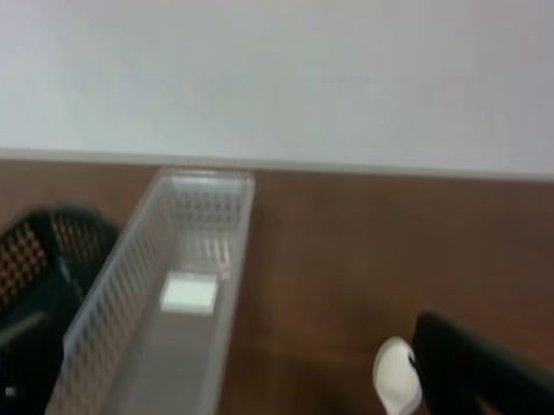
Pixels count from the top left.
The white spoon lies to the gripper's right.
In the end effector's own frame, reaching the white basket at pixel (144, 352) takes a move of nine centimetres left, twenty-two centimetres down and twenty-one centimetres forward.
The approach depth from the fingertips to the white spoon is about seventeen centimetres.
